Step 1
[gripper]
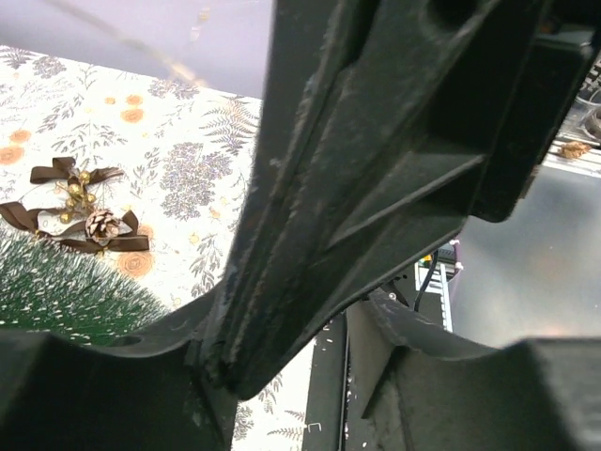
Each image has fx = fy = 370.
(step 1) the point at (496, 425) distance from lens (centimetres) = 4.2
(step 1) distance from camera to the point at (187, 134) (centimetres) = 59.3
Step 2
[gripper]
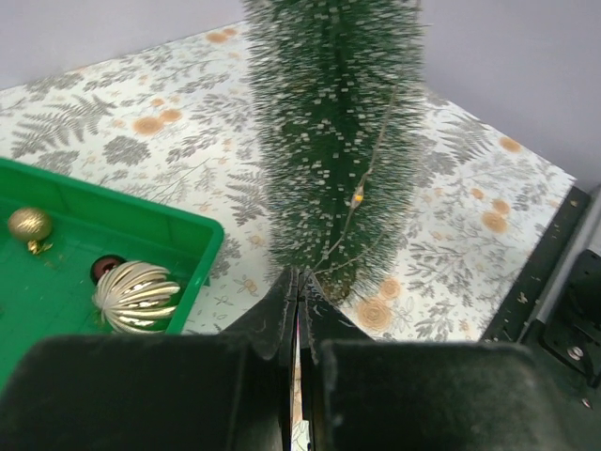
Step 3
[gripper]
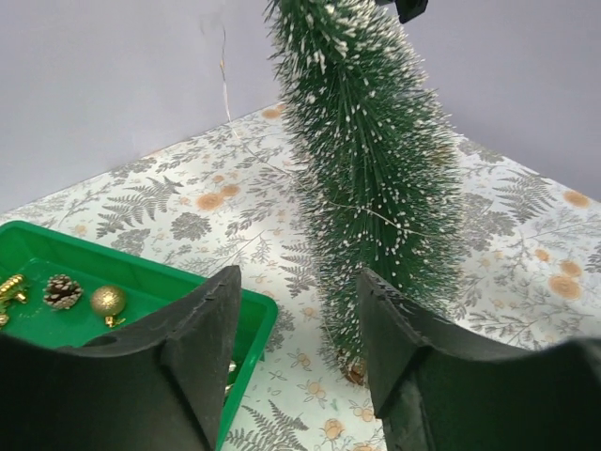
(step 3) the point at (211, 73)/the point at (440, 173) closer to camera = point at (440, 173)
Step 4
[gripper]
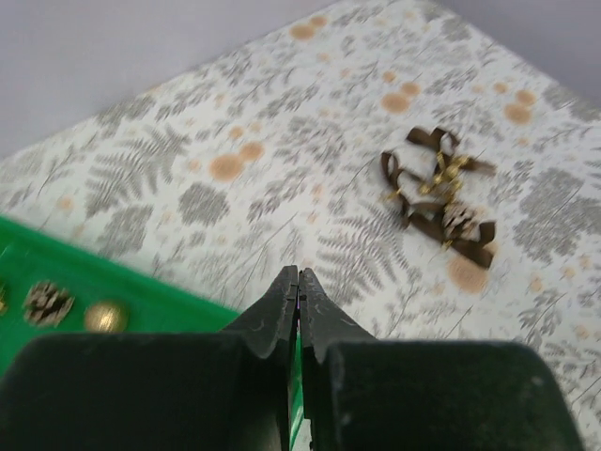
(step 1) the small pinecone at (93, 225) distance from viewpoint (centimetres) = 43.6
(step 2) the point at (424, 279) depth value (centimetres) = 45.8
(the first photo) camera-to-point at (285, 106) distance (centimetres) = 6.5
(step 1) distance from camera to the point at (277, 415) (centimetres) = 37.9
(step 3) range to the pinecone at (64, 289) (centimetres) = 42.7
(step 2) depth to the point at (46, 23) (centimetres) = 51.8
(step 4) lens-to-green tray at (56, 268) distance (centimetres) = 38.3
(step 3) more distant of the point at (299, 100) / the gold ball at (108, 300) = gold ball at (108, 300)
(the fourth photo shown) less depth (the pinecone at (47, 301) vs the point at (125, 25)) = pinecone at (47, 301)
